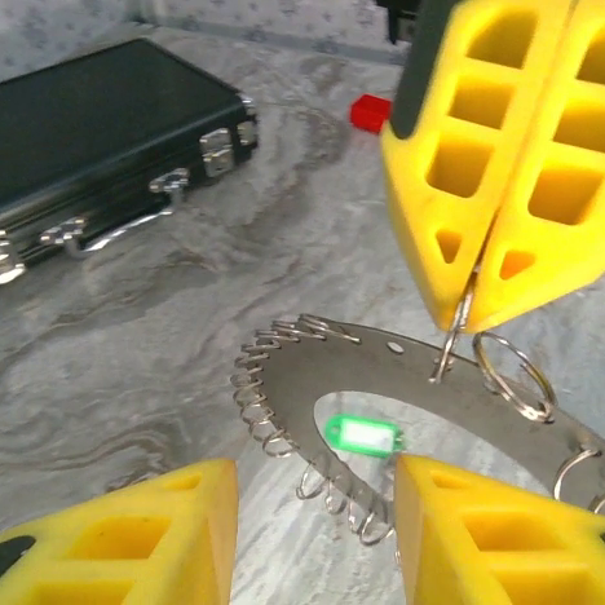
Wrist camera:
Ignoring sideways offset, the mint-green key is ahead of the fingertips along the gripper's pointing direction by 6.9 inches.
